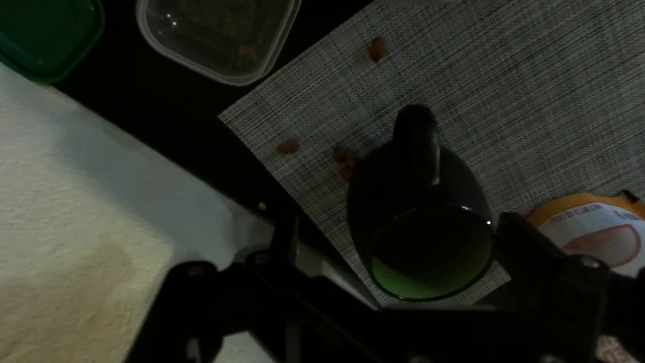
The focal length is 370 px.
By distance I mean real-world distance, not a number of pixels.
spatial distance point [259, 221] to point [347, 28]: 192 millimetres
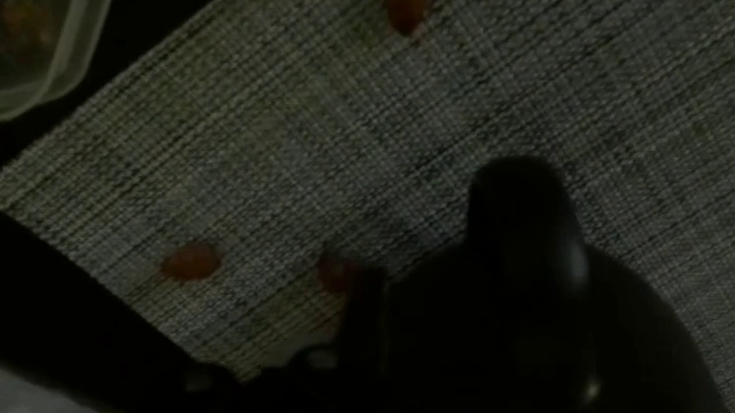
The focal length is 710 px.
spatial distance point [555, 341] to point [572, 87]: 89 millimetres
